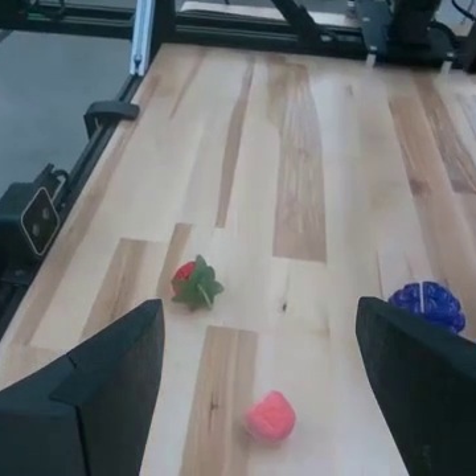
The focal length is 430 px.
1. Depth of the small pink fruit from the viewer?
Somewhere near 24.7 centimeters.
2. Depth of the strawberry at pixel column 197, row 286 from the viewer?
Somewhere near 31.0 centimeters.
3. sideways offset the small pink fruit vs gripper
Roughly 1.8 centimeters right for the small pink fruit.
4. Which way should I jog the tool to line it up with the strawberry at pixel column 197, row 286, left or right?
Should be left.
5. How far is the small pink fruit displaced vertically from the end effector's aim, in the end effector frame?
Estimate: 12.6 centimeters down.
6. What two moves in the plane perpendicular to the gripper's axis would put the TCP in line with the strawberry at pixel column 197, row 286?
Shift 2.8 centimeters left and 8.4 centimeters down.
